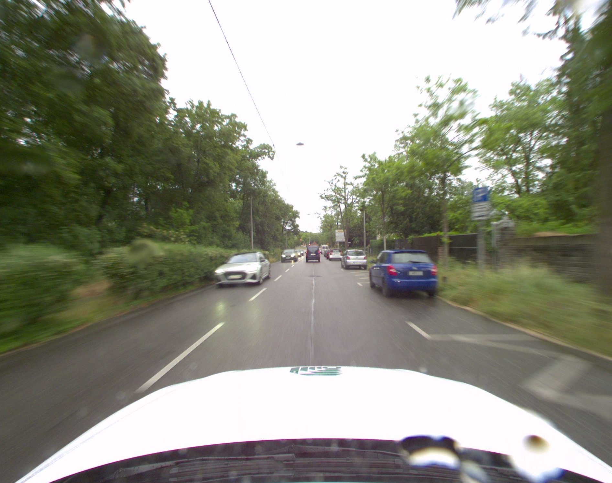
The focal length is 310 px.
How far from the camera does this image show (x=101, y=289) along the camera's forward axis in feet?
28.6

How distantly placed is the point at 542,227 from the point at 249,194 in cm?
4978

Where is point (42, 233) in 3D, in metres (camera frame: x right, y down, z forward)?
(-14.22, -0.41, 17.19)

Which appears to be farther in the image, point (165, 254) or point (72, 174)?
point (72, 174)

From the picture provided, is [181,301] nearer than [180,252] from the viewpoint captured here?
Yes

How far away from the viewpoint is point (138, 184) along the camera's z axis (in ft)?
83.0

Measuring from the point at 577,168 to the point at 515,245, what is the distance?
41.1 ft

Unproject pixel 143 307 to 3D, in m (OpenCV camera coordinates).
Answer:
(-4.71, 1.89, 9.14)

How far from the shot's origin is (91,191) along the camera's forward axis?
63.6ft

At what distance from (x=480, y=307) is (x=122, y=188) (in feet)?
85.9

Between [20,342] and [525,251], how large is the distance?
15.1 m

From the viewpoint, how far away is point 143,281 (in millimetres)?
9442

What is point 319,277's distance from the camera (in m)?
16.4

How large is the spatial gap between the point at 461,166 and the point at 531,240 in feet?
13.1

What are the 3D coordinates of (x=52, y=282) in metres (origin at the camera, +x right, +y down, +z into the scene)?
(-4.88, 0.78, 6.12)

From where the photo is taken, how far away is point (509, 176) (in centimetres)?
2857

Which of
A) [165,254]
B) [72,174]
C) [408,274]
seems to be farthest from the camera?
[72,174]

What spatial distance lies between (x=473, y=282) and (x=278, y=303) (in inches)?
209

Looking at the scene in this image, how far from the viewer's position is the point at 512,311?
6.35 m

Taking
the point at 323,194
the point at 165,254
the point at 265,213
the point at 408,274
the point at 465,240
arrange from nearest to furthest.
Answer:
the point at 408,274, the point at 165,254, the point at 465,240, the point at 323,194, the point at 265,213

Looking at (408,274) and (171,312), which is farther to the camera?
(408,274)

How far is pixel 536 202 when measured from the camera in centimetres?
1851

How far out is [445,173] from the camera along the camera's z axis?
1193 centimetres
